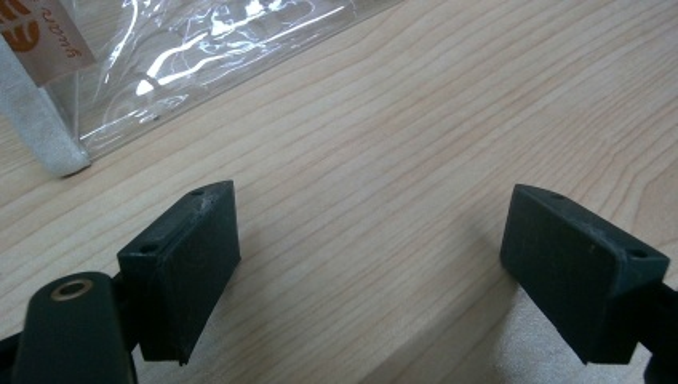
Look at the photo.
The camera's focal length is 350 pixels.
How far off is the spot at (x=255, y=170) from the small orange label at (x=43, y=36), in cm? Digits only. 6.5
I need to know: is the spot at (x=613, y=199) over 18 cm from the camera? No.
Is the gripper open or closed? It's open.
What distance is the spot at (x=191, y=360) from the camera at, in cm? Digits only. 9.1
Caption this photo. Two dark gripper fingers reach over a light wood-grain surface, with a clear plastic pouch in the corner.
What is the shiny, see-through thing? It looks like a clear plastic pouch or bag with a light grey edge.
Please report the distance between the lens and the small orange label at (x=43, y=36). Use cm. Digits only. 9.1
